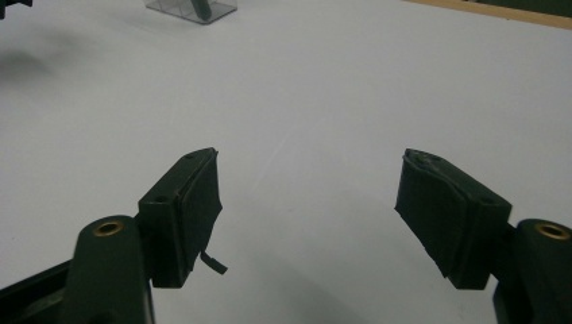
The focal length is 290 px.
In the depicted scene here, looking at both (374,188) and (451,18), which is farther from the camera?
(451,18)

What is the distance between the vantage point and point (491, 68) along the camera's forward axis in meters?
0.25

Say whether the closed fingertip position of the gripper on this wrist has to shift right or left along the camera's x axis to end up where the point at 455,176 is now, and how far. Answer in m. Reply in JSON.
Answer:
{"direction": "right", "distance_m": 0.039}

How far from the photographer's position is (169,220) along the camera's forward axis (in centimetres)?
7.0

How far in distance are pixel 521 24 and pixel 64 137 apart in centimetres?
43.5

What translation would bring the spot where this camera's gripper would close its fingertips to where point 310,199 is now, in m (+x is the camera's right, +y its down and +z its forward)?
(0.007, 0.013, 0.062)

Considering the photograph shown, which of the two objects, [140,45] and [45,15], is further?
[45,15]

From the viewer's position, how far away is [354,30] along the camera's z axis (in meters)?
0.32

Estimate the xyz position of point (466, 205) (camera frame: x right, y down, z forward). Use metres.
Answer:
(0.045, 0.011, 0.072)

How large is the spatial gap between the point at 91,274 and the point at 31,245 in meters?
0.15

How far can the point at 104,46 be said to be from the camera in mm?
322

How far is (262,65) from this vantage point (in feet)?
0.91

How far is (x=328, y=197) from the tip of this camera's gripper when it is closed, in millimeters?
66

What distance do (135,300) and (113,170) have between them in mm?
174

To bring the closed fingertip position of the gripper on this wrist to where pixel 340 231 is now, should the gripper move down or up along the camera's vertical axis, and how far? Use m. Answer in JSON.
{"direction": "down", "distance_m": 0.029}

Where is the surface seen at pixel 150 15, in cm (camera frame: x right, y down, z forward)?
(-17.3, -19.0, 37.5)

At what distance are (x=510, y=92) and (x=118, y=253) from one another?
28.1 cm

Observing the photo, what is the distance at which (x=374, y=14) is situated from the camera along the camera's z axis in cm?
34.1

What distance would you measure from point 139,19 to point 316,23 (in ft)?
0.73

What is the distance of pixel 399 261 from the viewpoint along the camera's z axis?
0.15 metres

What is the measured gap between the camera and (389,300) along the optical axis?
0.442 feet

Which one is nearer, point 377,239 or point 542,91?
point 377,239

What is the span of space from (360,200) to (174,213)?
12.4 centimetres

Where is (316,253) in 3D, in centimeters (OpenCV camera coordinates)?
(1.6, 4.7, 15.2)

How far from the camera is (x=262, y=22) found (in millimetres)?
344

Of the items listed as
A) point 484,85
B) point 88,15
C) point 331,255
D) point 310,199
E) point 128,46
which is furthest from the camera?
point 88,15

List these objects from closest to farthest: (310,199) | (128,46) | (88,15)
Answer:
1. (310,199)
2. (128,46)
3. (88,15)
